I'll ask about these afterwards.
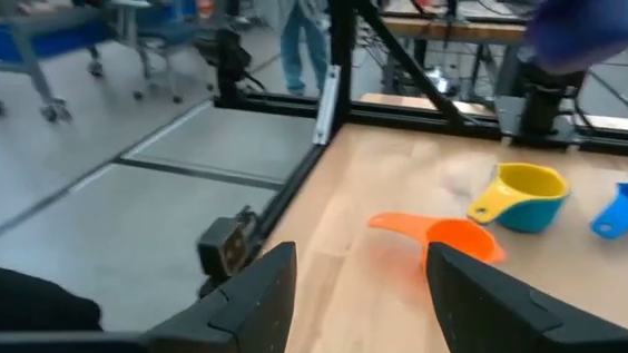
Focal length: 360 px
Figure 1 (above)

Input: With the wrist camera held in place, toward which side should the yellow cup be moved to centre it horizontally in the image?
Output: left
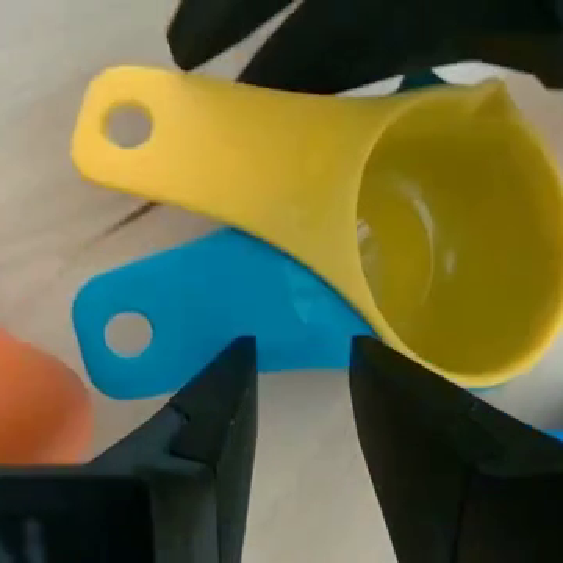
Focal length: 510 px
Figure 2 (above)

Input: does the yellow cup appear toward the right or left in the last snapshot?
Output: right
